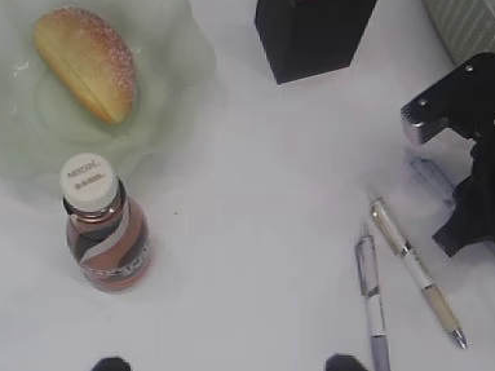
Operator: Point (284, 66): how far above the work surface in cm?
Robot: 2.6
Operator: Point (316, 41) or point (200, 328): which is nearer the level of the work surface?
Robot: point (200, 328)
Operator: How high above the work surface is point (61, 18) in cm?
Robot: 5.8
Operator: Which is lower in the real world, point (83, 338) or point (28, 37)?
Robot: point (83, 338)
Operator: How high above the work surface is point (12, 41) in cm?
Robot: 2.5
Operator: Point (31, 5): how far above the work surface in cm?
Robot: 3.6
